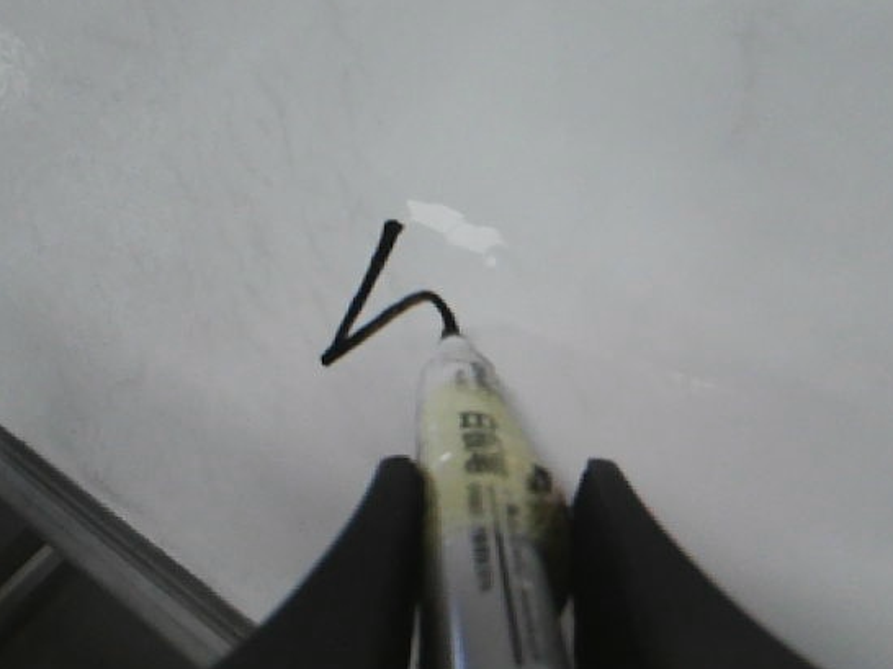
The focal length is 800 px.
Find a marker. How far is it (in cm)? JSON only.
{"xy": [493, 658], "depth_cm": 7.3}
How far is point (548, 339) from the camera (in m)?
0.18
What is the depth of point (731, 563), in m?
0.17
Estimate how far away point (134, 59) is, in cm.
23.4
